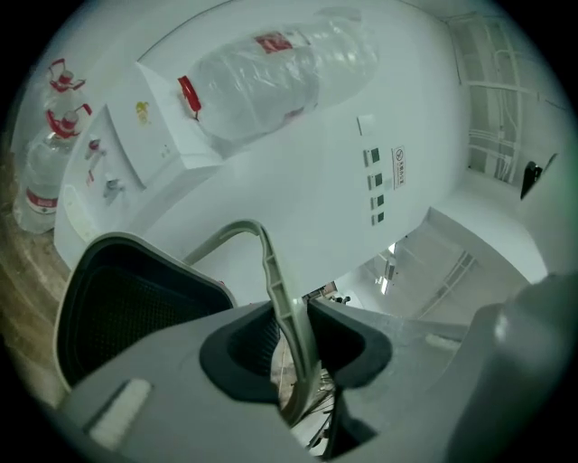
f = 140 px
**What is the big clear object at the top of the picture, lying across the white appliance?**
It is a large plastic water bottle with a red cap or handle.

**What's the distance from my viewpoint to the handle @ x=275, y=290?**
It's about 9.9 centimetres away.

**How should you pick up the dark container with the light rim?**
Grip its arched handle and lift.

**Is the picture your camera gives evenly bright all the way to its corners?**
No, the corners are black because of the round wide-angle lens view.

